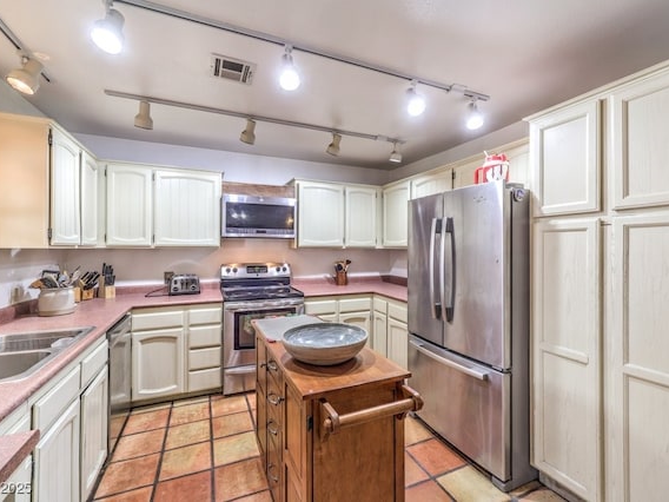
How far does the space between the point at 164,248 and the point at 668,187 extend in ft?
12.1

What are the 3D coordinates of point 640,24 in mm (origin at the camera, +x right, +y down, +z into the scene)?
(1457, -1080, 1407)

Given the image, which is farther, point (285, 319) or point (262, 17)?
point (285, 319)

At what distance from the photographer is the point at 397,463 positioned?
1.18 meters

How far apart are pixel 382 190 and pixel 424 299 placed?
1950mm

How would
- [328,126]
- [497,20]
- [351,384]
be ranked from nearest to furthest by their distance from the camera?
[351,384]
[497,20]
[328,126]

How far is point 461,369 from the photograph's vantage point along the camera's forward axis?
191 cm

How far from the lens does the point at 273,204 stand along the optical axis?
333cm

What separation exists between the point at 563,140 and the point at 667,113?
40 centimetres

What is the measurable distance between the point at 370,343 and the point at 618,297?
2357 mm

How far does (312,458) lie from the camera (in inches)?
41.3

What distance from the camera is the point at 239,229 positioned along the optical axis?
3.22m

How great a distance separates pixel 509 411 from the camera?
1.71 m

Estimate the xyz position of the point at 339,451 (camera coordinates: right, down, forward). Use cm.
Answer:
(2, 72, 109)

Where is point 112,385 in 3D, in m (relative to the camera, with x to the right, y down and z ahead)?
(-1.49, 0.91, 2.08)

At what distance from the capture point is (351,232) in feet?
12.2

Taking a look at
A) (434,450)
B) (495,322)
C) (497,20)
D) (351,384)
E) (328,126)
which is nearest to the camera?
(351,384)

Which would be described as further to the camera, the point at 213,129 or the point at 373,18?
the point at 213,129

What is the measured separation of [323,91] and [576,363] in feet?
7.32

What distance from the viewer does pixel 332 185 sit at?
363cm

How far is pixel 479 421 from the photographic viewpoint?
5.99 ft

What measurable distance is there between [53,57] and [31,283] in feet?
5.12

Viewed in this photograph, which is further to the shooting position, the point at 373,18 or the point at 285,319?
the point at 285,319
